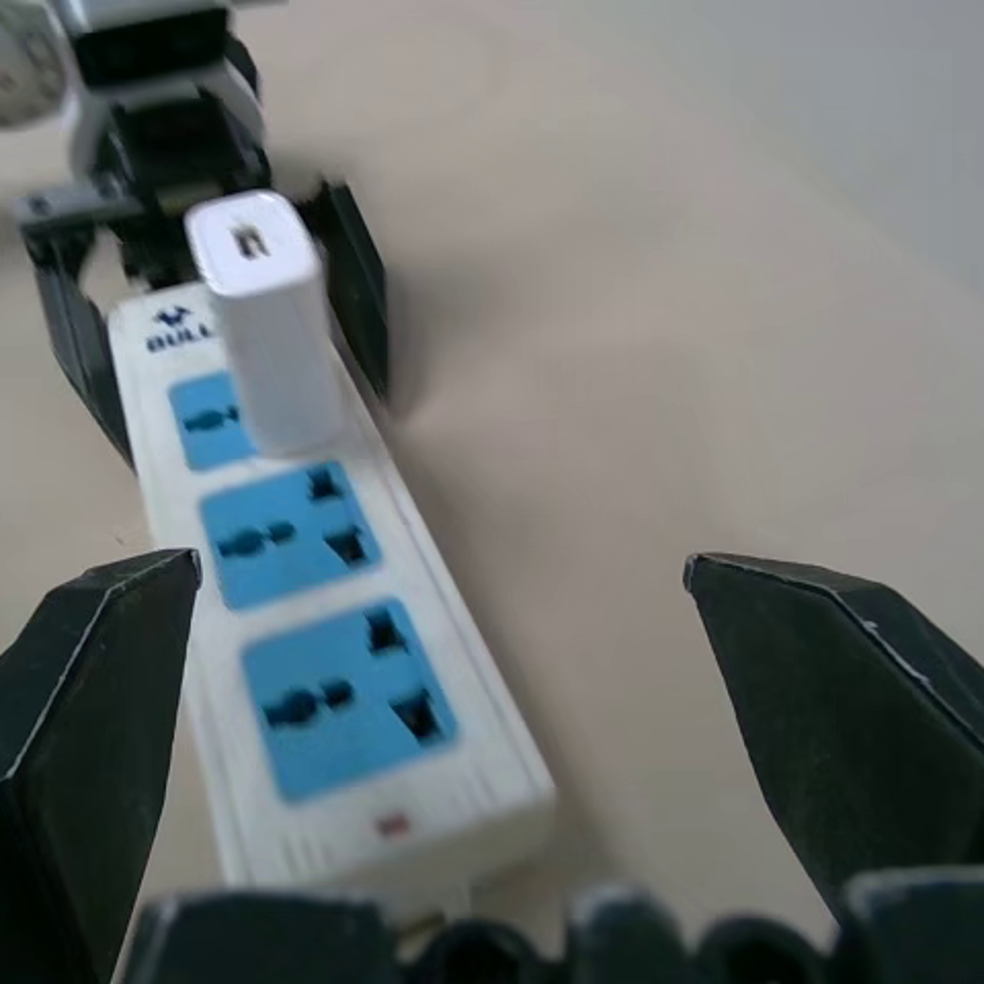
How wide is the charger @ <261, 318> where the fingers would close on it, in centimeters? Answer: 2.4
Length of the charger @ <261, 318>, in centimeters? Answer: 6.1
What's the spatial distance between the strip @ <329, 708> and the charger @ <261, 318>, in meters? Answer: 0.080
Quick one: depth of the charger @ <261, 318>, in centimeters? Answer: 16.8
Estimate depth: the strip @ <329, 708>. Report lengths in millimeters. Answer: 157
